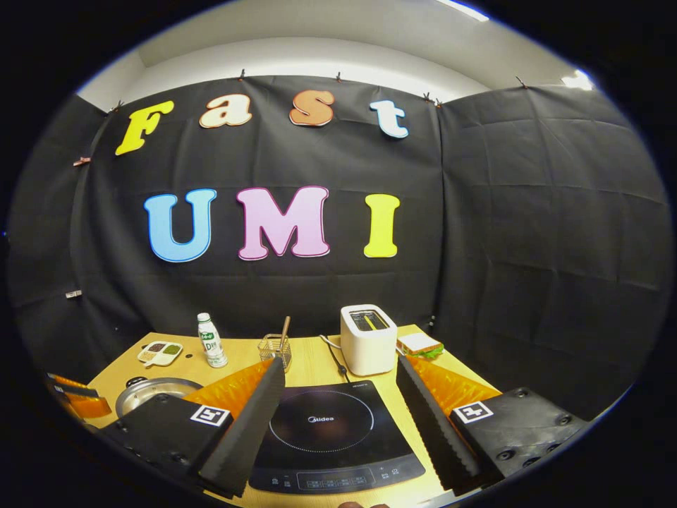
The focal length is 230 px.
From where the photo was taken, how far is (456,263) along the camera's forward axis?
1.001 metres

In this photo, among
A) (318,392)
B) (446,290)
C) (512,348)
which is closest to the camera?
(318,392)

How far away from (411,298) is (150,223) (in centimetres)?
127.7

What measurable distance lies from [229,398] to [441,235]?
1165mm

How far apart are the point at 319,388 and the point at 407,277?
75.1 centimetres

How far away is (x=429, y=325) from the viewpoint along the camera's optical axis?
1.095 meters

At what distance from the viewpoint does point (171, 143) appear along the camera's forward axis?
684 mm

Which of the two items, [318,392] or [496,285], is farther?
[496,285]

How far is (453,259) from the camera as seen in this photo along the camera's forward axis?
1.019 metres

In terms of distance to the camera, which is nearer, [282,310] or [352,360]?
[352,360]

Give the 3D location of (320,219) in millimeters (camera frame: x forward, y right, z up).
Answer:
(907, -73, 158)

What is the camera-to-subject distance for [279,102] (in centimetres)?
80.5

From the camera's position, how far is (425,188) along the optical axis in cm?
103.6

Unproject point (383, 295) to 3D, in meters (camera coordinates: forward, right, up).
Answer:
(1.008, 0.210, -0.215)

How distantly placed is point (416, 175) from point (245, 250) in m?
0.894

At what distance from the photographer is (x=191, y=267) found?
2.599ft

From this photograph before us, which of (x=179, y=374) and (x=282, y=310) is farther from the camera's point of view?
(x=282, y=310)

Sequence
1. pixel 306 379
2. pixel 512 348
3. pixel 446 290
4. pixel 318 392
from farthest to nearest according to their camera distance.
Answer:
pixel 446 290
pixel 512 348
pixel 306 379
pixel 318 392

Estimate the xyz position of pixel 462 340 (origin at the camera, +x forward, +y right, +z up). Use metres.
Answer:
(0.927, 0.622, -0.486)

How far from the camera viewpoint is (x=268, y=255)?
87.1 centimetres

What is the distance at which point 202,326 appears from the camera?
53.6 cm

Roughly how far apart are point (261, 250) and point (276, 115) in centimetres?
70.0

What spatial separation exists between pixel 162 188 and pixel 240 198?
0.388m
